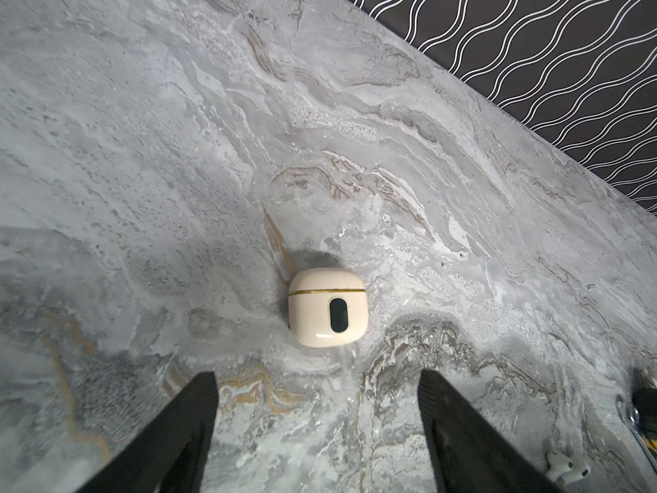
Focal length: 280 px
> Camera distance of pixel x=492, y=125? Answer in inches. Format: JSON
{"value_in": 14.6}
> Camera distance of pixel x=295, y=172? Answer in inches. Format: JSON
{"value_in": 8.3}
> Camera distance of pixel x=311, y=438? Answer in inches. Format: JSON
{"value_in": 6.6}
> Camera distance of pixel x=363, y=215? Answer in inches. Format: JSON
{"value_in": 9.1}
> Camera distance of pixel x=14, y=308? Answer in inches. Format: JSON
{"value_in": 4.9}
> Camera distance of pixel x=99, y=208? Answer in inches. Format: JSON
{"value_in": 5.8}
